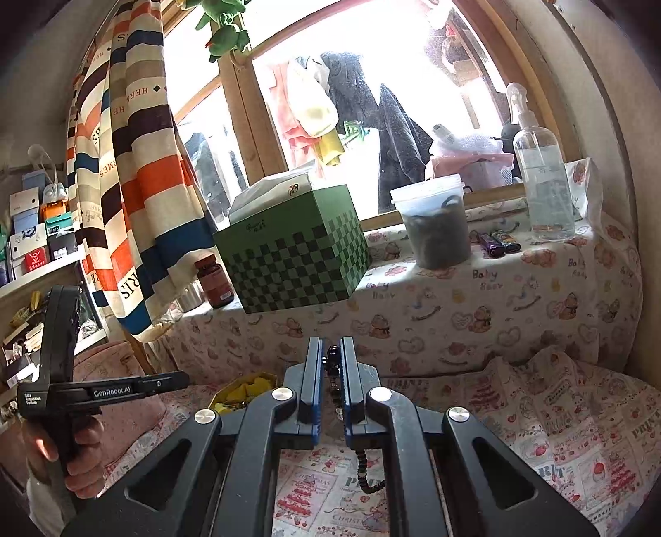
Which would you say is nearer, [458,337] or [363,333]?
[458,337]

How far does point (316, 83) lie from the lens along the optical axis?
57.6cm

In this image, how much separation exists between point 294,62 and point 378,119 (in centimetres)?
33.7

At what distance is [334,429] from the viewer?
0.278 metres

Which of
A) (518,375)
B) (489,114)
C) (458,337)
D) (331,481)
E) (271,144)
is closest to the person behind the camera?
(331,481)

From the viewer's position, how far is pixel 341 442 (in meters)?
0.254

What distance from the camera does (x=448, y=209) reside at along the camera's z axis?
26.3 centimetres

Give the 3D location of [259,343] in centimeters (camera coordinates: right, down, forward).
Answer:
(-12.6, 11.4, 42.7)

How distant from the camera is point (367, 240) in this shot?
409 millimetres

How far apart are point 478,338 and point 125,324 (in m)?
0.794

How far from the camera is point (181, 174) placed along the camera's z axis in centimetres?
40.3

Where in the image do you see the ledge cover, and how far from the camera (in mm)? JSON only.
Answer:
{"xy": [495, 298], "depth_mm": 254}

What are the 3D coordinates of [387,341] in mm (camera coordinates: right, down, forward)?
(77, 85, 330)

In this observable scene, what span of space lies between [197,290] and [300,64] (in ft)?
2.464

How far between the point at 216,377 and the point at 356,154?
0.746 meters

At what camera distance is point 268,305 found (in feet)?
1.158

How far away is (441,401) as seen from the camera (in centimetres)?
26.6

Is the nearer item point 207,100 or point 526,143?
point 526,143
